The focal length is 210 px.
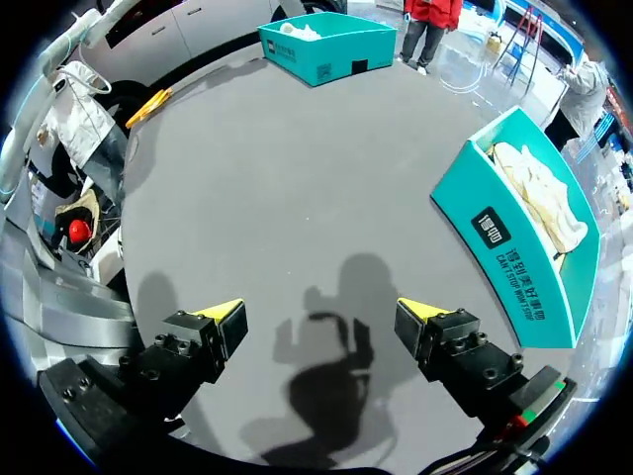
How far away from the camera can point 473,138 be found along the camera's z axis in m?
0.190

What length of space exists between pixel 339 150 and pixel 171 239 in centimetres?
36.6

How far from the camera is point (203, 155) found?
0.402 metres

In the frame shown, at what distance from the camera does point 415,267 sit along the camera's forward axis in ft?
0.932

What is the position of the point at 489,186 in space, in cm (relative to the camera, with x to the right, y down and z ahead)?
(21.0, -5.2, 19.2)

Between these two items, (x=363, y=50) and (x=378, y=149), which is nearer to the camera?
(x=378, y=149)

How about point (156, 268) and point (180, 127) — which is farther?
point (180, 127)

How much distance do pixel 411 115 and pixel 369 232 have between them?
1.024 ft

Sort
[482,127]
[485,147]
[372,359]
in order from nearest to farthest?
1. [372,359]
2. [485,147]
3. [482,127]

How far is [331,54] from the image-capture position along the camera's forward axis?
0.385 m

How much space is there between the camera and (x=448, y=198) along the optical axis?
278 mm

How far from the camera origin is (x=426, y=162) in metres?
0.347

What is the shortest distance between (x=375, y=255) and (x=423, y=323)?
0.220m

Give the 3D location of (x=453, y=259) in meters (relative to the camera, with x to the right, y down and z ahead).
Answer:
(0.214, 0.049, 0.281)

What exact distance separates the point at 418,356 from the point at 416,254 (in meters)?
0.236

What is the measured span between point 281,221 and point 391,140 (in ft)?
0.867

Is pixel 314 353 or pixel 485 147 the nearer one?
pixel 314 353

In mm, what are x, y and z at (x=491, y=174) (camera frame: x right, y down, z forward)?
(205, -64, 180)

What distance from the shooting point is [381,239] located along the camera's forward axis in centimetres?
30.4

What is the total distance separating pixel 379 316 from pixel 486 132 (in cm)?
30.2

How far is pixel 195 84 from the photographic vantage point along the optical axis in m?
0.571

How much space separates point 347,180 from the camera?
0.345 meters

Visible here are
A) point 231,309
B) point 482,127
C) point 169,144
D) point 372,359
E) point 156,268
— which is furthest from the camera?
point 169,144
